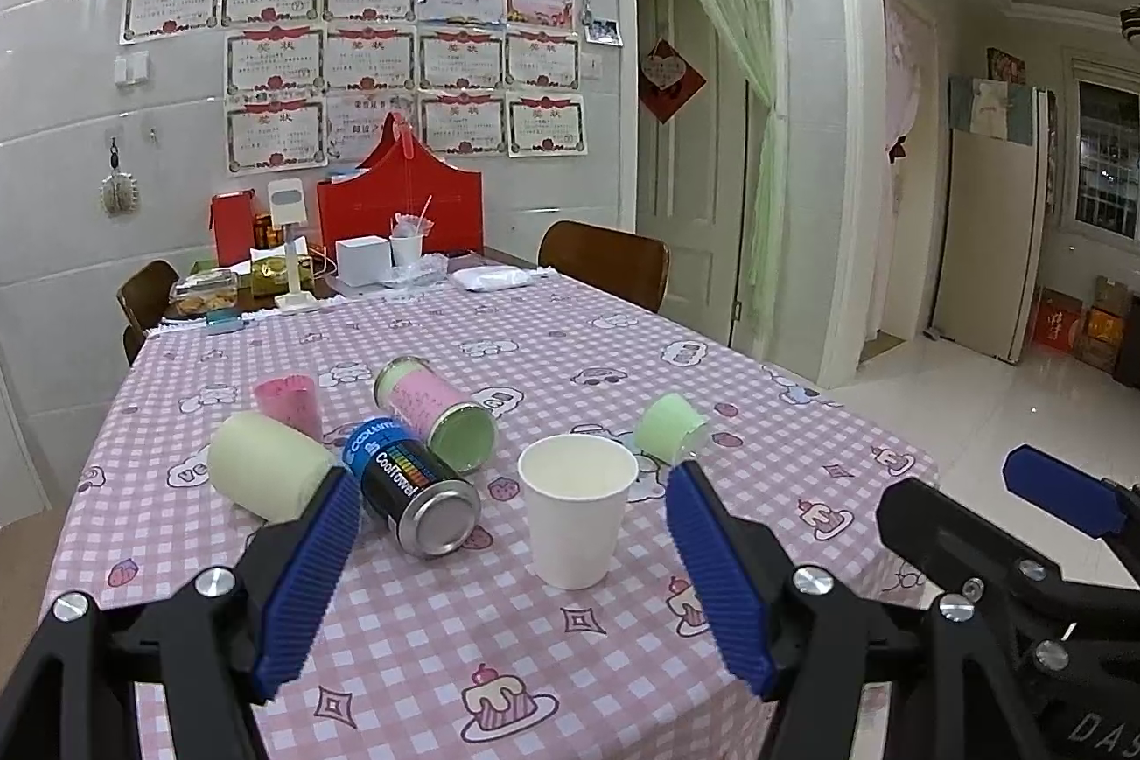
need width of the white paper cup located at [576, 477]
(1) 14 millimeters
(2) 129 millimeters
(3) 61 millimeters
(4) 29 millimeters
3
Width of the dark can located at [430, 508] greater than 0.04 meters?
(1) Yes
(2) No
1
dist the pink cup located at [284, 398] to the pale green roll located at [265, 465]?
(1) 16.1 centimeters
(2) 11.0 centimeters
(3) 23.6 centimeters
2
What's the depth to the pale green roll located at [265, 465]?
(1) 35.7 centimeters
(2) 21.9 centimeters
1
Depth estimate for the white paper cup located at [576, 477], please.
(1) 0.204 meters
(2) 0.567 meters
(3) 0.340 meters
3
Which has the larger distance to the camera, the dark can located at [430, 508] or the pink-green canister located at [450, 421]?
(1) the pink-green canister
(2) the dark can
1
